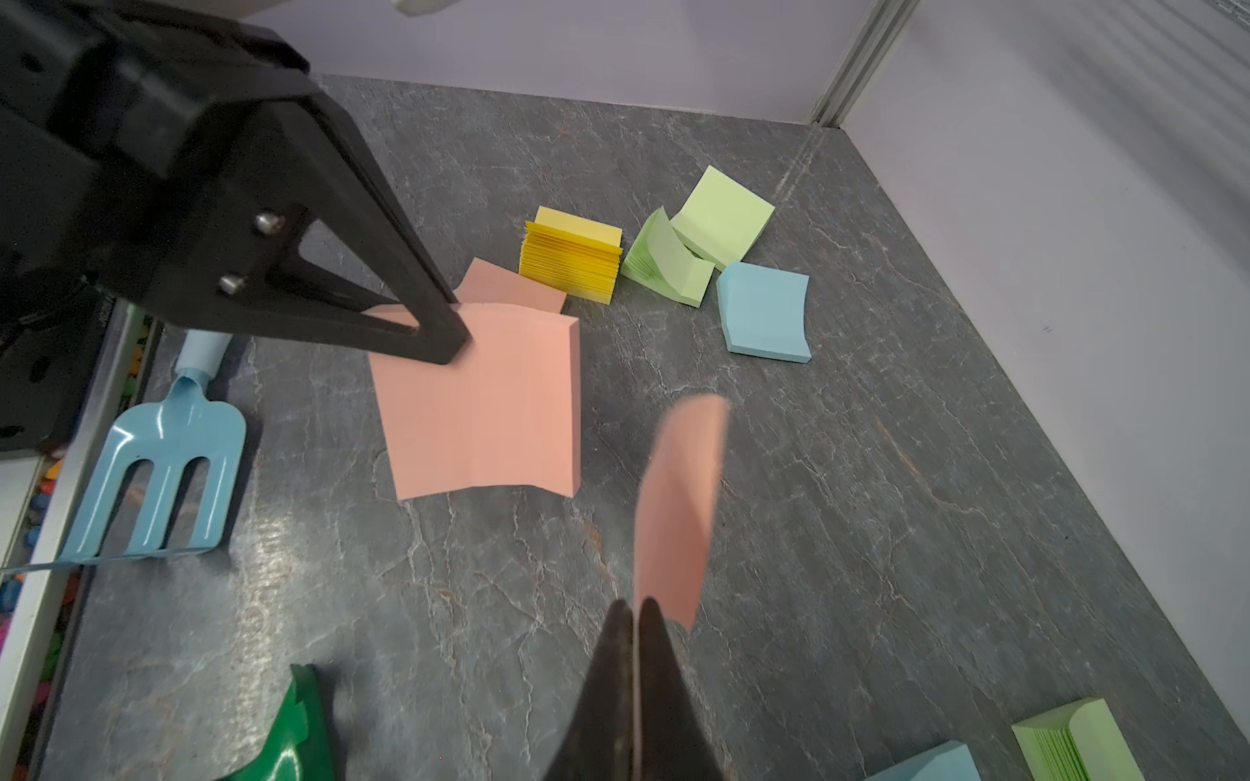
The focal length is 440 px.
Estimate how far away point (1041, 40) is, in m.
0.43
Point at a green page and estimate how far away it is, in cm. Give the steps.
Pixel: (718, 223)
Edges: (698, 253), (743, 187)
Apparent span = √((743 - 698)² + (253 - 187)²) = 80 px
Real span ≈ 7.5 cm
Depth = focal length × real span / apparent span = 440 × 7.5 / 80 = 41.2 cm
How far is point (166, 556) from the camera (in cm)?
21.9
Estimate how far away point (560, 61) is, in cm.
49.8
